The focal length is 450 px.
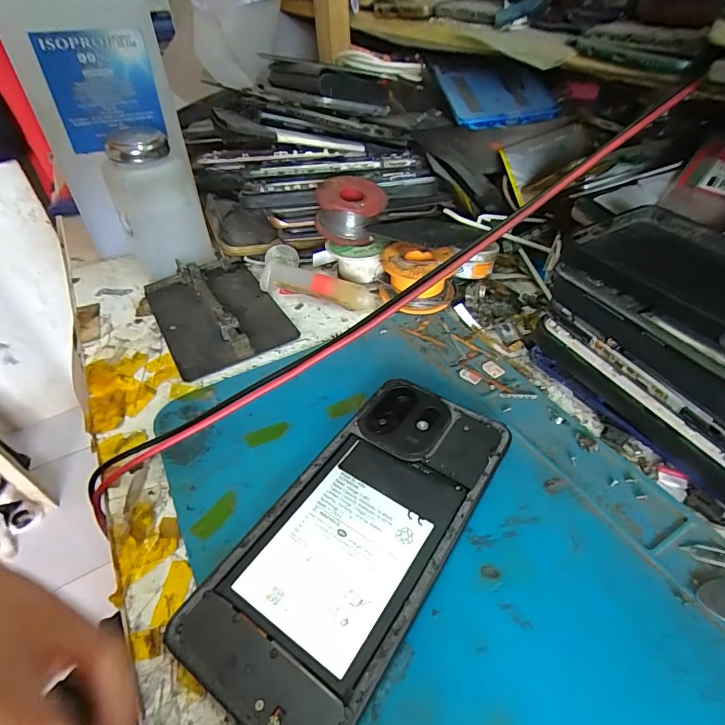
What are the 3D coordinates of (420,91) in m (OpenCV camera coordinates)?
(0.049, -0.232, 0.383)

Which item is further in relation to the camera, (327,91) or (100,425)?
(327,91)

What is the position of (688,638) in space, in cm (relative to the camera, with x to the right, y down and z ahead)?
(11.9, 10.1, 16.3)

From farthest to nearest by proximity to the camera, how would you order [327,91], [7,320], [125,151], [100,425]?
1. [7,320]
2. [327,91]
3. [125,151]
4. [100,425]

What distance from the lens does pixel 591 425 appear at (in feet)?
0.783

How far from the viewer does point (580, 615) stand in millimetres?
172

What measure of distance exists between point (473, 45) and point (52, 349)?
1.480 m

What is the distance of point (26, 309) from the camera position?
1.276 metres

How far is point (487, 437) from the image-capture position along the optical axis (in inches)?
8.85

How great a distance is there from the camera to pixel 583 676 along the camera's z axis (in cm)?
15.7

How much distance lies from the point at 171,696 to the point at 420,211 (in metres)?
0.345

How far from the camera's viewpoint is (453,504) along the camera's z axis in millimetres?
198

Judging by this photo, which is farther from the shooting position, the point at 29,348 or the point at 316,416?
the point at 29,348

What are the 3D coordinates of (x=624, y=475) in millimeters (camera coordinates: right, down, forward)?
(125, 54, 213)

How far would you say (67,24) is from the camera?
294 millimetres

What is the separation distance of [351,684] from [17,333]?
1539 millimetres

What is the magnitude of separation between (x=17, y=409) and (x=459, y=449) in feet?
5.390

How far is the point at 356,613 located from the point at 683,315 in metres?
0.182

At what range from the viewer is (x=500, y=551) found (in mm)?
190

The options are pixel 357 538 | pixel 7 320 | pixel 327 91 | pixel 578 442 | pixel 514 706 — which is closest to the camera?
pixel 514 706

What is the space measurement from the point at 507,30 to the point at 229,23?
294mm

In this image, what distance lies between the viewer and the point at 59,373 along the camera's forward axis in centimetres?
140.8

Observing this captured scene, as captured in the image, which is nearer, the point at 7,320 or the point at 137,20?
the point at 137,20
